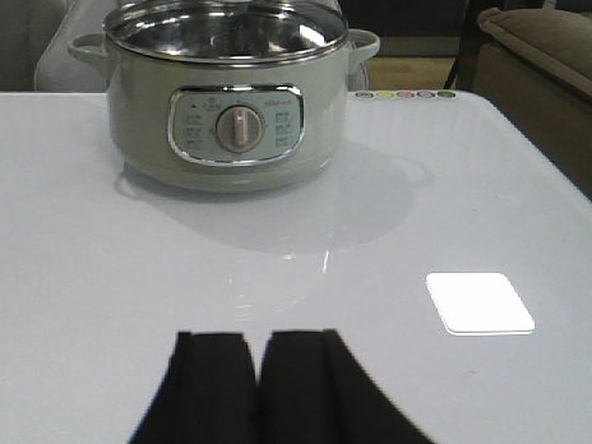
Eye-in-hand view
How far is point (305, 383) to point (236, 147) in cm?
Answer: 44.5 centimeters
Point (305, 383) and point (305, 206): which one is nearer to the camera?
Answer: point (305, 383)
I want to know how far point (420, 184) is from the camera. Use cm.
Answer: 65.3 centimeters
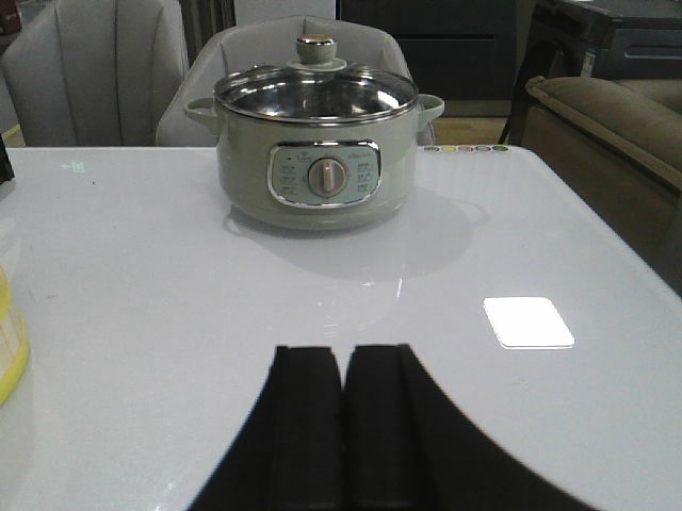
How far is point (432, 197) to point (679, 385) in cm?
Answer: 36.4 centimeters
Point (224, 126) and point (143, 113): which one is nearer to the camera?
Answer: point (224, 126)
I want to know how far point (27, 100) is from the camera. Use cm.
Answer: 133.4 centimeters
